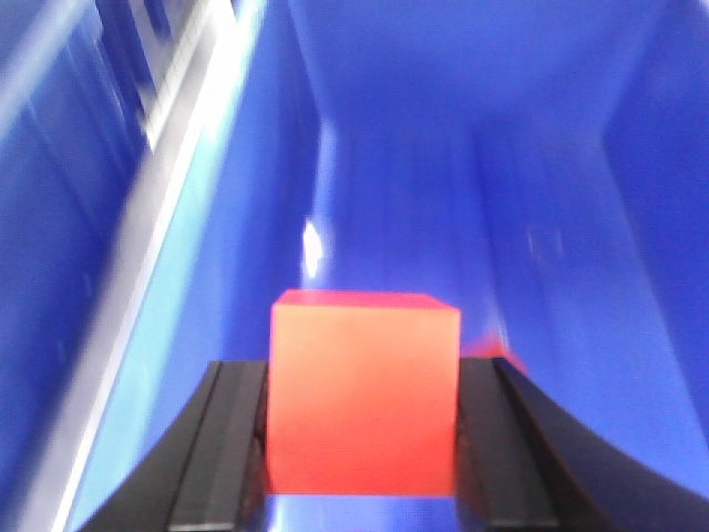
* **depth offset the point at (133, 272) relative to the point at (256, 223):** 6.4 centimeters
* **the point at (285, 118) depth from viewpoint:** 47.2 centimeters
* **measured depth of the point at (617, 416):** 37.6 centimeters
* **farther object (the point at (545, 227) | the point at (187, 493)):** The point at (545, 227)
